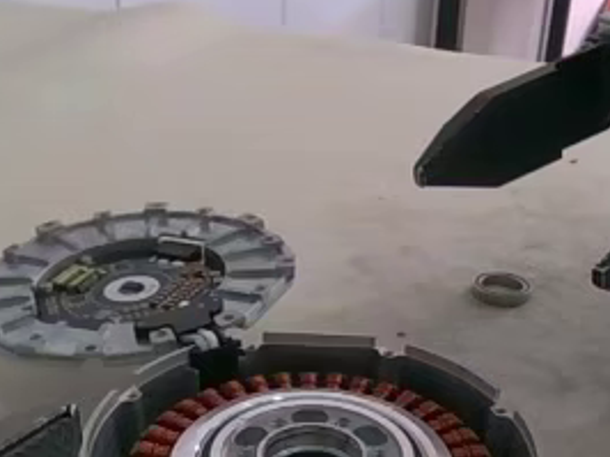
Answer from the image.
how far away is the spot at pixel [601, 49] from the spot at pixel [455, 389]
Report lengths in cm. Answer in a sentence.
The actual distance between the spot at pixel [455, 389] and the spot at pixel [601, 49] is close to 12.1 centimeters.
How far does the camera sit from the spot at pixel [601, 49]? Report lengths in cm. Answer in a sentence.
The estimated depth of the spot at pixel [601, 49] from the camera is 27.3 centimeters.
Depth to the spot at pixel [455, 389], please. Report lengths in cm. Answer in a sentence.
From where the picture was taken, the spot at pixel [455, 389] is about 21.0 centimeters away.
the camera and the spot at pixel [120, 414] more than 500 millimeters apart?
nope
